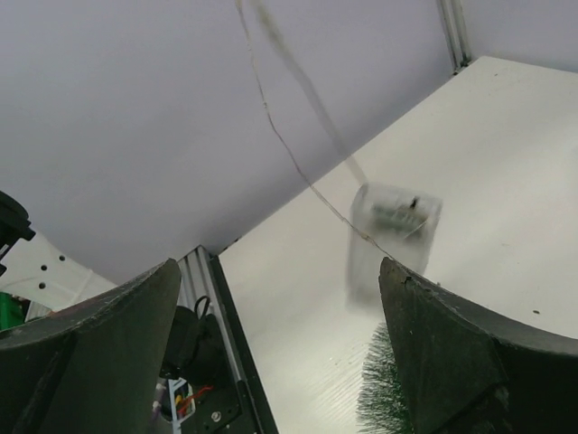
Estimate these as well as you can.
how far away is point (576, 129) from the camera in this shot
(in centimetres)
around 51.6 centimetres

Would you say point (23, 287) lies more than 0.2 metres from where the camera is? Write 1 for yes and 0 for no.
1

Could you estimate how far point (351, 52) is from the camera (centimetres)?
around 70.7 centimetres

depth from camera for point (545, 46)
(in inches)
around 24.0 inches

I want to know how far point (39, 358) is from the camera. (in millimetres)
around 63 millimetres

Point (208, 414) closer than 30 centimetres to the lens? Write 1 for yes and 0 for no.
0

